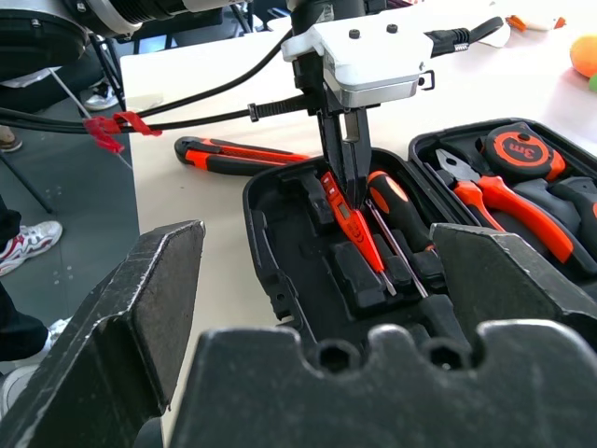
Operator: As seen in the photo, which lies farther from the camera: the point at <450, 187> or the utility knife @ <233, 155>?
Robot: utility knife @ <233, 155>
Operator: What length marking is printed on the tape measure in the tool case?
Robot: 3m
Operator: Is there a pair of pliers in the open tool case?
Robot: Yes, a pair of pliers is lying in the right side of the case.
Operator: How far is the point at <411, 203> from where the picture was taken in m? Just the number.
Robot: 0.282
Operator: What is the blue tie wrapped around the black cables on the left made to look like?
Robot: The tie around the black cables is red, not blue, and it looks like a simple knotted strip.
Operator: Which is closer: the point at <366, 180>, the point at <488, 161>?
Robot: point at <366, 180>
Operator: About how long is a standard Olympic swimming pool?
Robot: An Olympic swimming pool is 50 metres long.
